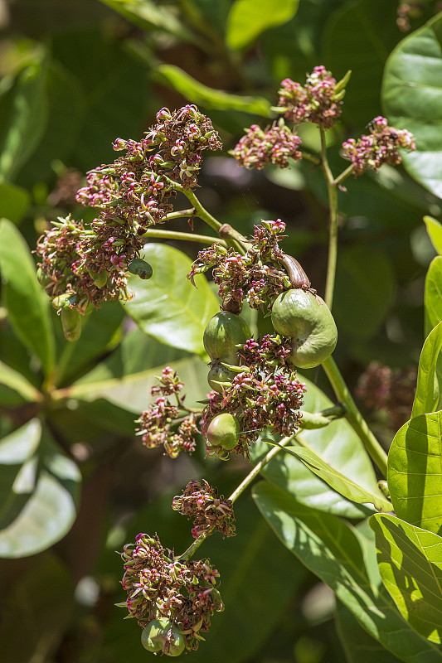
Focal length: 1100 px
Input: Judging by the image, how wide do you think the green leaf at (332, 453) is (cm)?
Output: approx. 6.8 centimetres
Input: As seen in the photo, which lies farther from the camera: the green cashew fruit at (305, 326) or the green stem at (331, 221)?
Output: the green stem
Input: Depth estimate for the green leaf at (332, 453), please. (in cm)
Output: approx. 54.0 centimetres
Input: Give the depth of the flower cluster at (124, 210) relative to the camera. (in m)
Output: approx. 0.422 metres
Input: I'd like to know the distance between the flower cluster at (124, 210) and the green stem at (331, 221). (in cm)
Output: approx. 11.3 centimetres
